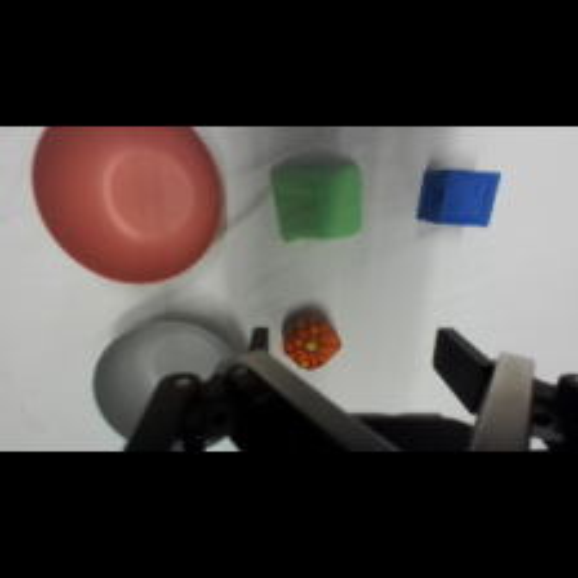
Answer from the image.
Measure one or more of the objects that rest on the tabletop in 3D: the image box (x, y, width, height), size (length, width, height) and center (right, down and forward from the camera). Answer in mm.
- blue cube: [418, 170, 83, 57], [62, 54, 56], [179, -99, 344] mm
- green block: [271, 163, 93, 80], [94, 78, 41], [32, -96, 344] mm
- red bowl: [34, 126, 188, 158], [164, 154, 55], [-154, -89, 328] mm

